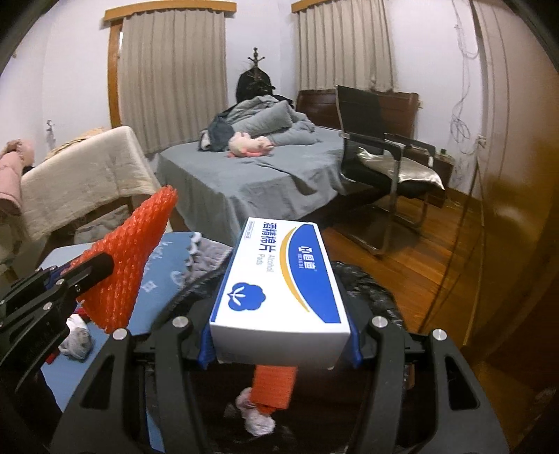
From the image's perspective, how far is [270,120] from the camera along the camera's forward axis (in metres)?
1.50

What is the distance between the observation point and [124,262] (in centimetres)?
13.3

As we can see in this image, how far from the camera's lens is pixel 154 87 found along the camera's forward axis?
1823mm

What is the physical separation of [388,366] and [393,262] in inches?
47.16

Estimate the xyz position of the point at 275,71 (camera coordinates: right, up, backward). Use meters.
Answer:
(-0.083, 2.440, -2.667)

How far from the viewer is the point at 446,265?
0.99m

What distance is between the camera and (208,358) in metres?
0.07

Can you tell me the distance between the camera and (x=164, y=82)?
1.87 meters

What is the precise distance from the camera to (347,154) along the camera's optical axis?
1156 mm

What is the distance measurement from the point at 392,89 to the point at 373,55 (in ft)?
1.60

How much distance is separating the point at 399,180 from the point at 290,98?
2.69 metres

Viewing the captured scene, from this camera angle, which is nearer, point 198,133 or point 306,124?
point 306,124

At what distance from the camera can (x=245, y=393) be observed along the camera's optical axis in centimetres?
28.1

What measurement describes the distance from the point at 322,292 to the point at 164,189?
0.18 metres

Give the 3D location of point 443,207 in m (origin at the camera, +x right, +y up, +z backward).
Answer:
(1.576, 0.203, -1.627)

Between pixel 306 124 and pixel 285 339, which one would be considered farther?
pixel 306 124

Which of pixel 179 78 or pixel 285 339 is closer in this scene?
pixel 285 339
